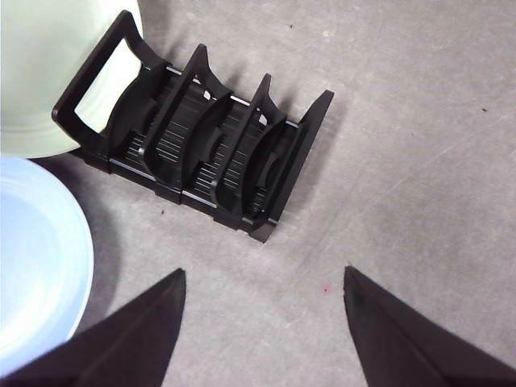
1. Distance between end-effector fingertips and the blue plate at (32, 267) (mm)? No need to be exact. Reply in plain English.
The blue plate at (32, 267) is located 257 mm from the end effector's fingertips.
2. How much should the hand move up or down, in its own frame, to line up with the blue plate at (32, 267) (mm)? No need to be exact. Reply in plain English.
In gripper coordinates, the vertical correction needed to align with the blue plate at (32, 267) is 91 mm down.
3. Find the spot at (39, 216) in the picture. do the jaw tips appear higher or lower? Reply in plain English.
In the picture, the jaw tips appear lower than the spot at (39, 216).
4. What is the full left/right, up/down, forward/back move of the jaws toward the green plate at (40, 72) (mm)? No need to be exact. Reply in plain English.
Along the gripper's own axes, the green plate at (40, 72) is offset from the fingertips by 186 mm to the left, 55 mm up and 214 mm forward.
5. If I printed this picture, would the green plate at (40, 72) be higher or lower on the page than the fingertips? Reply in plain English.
In the picture, the green plate at (40, 72) appears higher than the fingertips.
